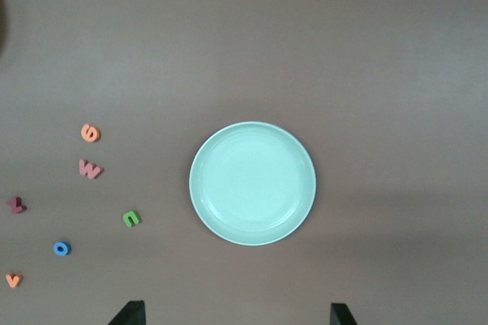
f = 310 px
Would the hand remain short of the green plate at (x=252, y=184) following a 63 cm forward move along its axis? No
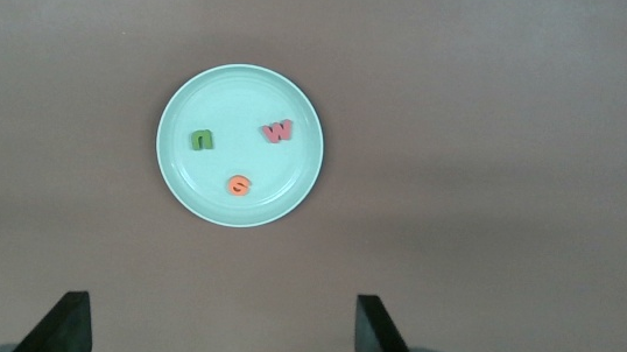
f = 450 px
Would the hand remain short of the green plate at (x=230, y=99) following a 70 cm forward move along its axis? No
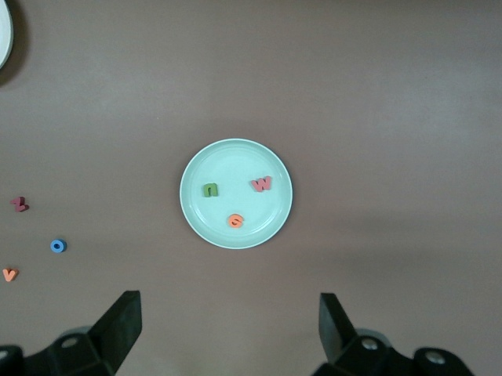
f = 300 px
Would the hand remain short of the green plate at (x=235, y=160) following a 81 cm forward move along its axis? No
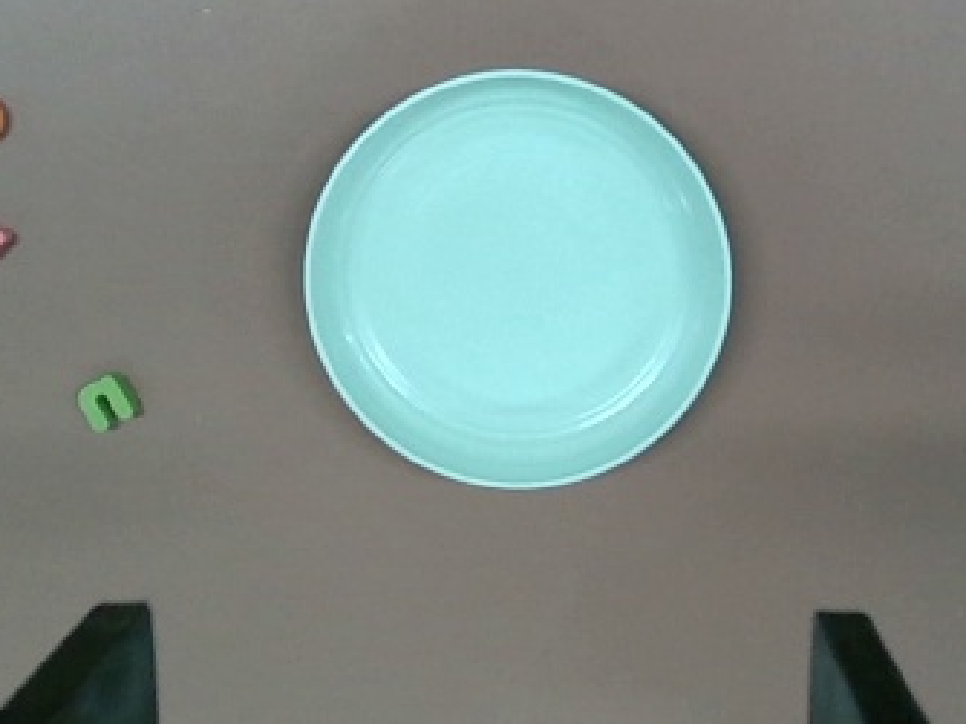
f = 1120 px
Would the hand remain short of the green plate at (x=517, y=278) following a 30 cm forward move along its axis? Yes
